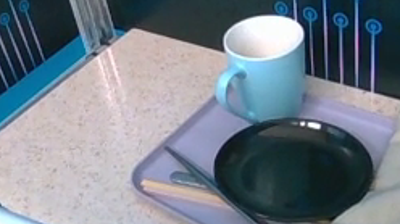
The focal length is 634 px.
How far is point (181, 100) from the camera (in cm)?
78.3
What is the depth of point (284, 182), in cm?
61.2
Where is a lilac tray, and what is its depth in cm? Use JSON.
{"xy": [163, 173], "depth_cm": 67.6}
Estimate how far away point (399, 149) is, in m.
0.603
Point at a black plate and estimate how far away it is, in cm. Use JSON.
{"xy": [292, 168], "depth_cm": 62.5}
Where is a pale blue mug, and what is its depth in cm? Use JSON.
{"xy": [260, 67], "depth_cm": 63.6}
